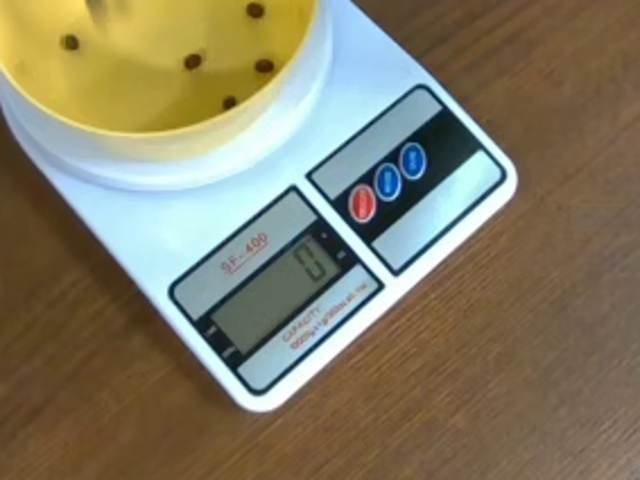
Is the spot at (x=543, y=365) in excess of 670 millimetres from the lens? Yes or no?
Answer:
no
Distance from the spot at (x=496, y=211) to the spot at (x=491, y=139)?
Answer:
44 millimetres
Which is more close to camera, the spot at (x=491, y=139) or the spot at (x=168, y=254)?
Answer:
the spot at (x=168, y=254)
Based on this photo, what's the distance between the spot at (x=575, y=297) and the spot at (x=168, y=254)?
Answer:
171 millimetres
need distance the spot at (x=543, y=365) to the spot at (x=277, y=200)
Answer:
129 millimetres
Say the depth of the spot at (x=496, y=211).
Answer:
310 millimetres
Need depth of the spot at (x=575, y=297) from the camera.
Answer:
315 millimetres
